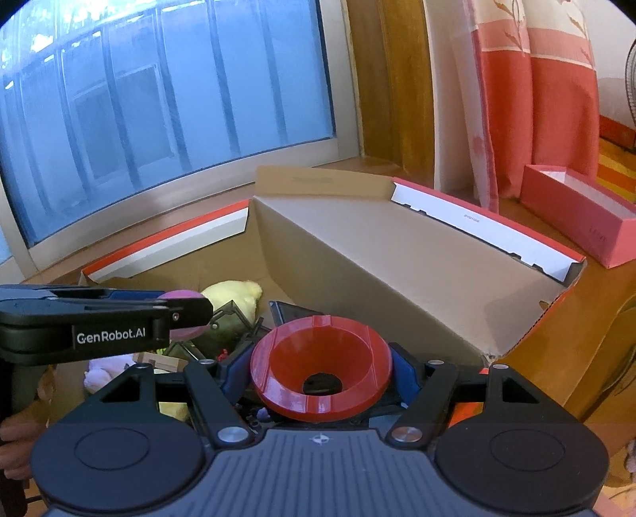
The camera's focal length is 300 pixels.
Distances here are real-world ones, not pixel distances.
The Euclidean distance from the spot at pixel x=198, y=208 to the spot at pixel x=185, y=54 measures 11.1 inches.
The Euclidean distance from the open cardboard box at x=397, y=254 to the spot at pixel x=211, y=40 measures 19.0 inches.
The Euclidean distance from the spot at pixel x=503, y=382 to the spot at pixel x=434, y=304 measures 3.6 inches.
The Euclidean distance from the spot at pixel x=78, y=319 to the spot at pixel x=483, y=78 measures 20.7 inches.
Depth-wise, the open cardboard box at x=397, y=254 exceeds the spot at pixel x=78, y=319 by 5.8 inches.
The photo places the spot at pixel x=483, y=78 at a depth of 12.8 inches.
